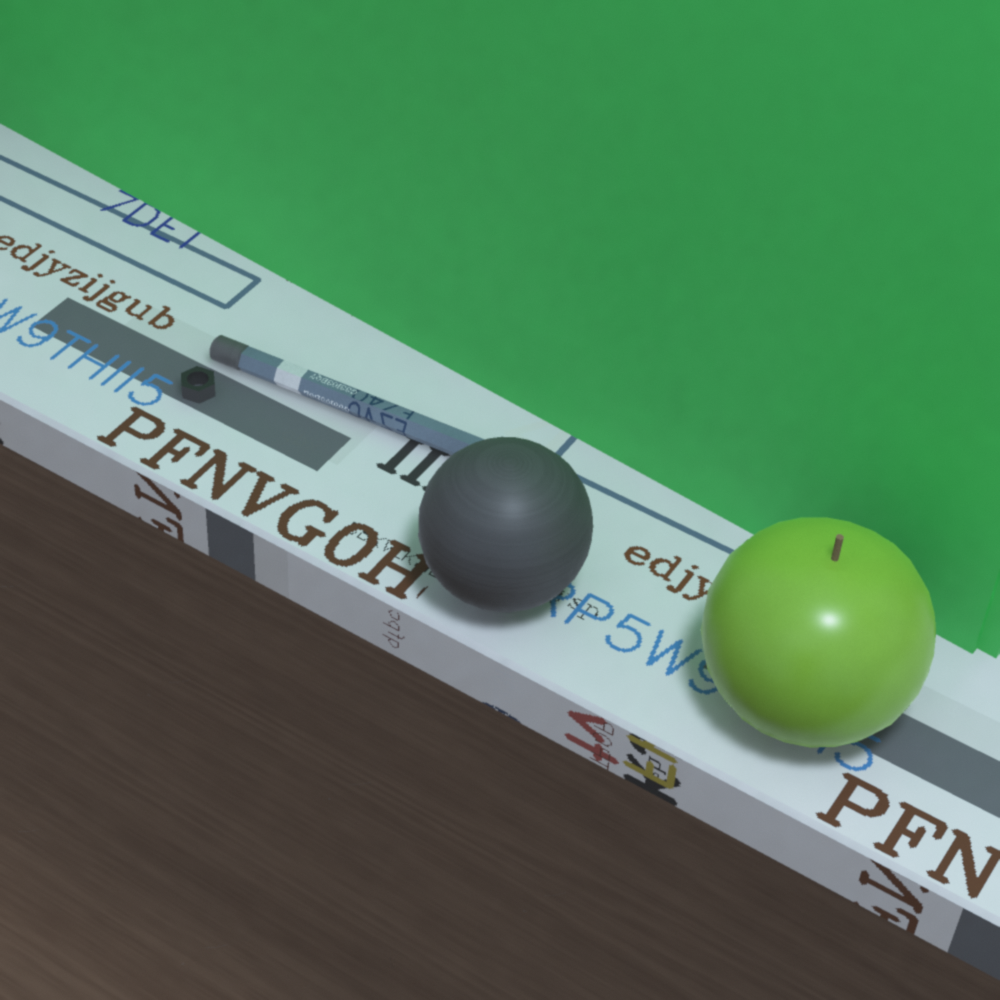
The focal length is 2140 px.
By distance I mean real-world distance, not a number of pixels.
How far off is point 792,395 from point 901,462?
45mm

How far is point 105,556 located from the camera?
1.659 m

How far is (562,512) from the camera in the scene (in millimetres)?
727

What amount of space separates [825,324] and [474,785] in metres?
0.859

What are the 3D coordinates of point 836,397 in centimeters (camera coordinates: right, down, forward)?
(11.5, -3.5, 73.0)

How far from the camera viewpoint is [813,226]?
0.693 meters

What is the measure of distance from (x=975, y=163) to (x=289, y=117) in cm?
29.4

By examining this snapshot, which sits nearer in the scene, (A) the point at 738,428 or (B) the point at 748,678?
(B) the point at 748,678

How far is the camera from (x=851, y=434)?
2.412 ft

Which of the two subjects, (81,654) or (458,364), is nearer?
(458,364)

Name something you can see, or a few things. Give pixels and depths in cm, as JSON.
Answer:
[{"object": "pencil", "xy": [340, 395], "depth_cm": 82.5}, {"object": "nut", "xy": [198, 378], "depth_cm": 83.6}]

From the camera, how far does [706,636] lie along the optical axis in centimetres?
70.8

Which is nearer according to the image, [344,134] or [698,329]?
[698,329]

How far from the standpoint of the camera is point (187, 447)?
0.814 meters

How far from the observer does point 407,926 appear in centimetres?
143.7

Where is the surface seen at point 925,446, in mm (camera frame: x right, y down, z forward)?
(143, -18, 717)

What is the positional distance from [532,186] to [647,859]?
81.2 centimetres

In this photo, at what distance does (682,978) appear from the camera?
1.420 meters
